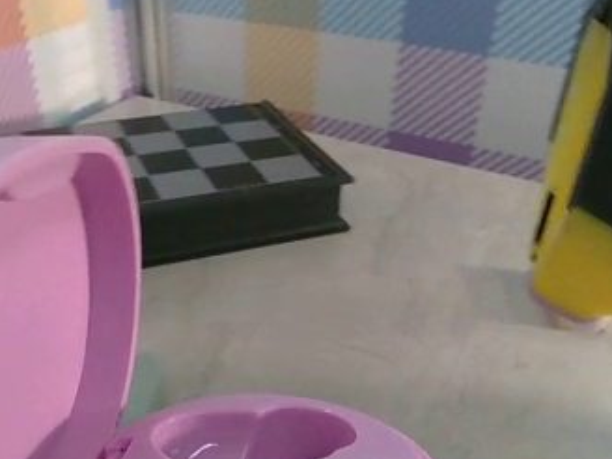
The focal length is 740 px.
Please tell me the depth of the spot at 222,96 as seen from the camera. about 86.7 cm
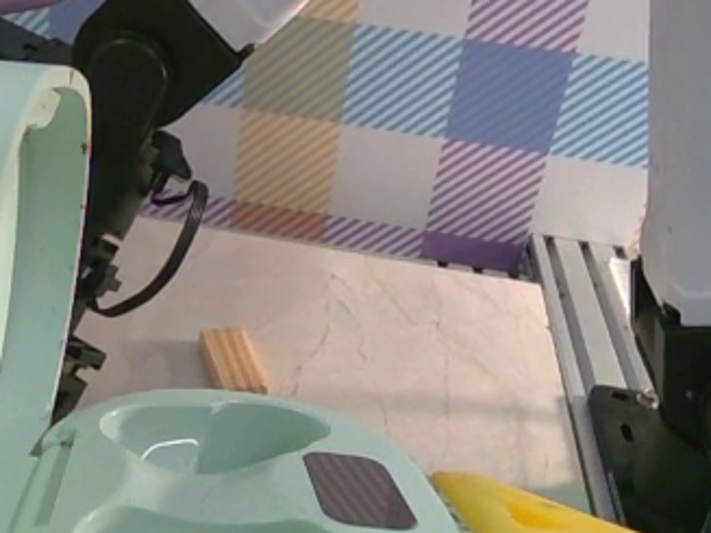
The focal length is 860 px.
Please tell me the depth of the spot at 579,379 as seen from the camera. about 60.2 cm
